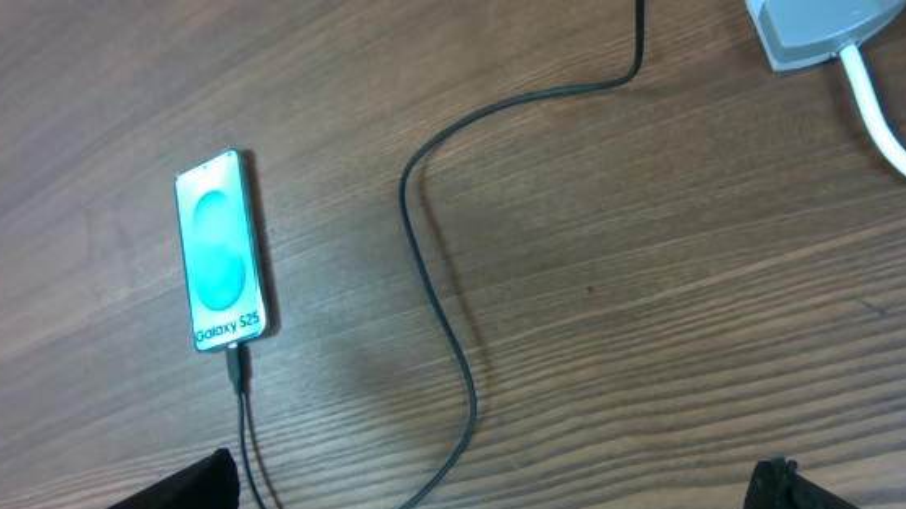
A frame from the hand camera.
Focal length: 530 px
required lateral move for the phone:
left
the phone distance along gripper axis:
31.8 cm
